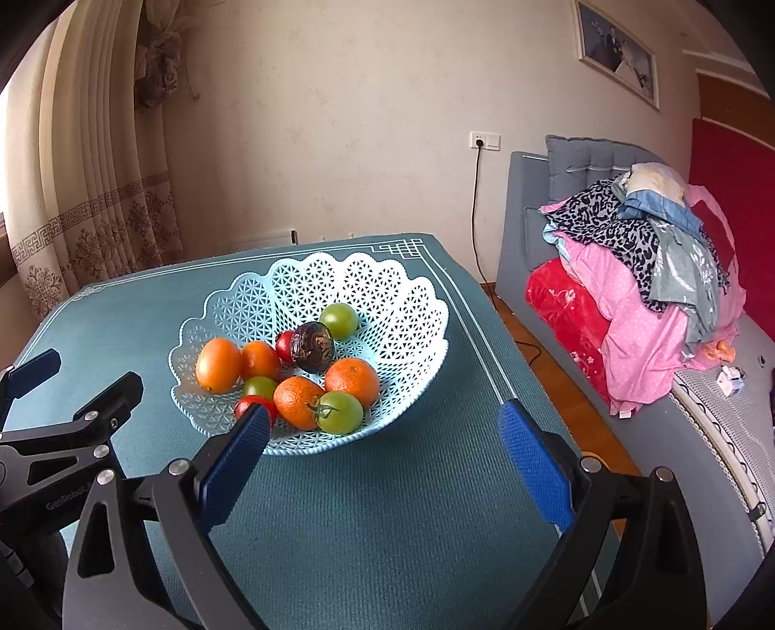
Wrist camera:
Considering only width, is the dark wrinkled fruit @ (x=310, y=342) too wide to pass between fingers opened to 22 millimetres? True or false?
True.
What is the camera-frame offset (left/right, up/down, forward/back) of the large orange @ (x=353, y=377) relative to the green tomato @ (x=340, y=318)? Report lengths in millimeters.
Right by 18 millimetres, down by 39 millimetres and back by 64 millimetres.
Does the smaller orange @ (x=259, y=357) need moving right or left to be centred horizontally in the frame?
Right.
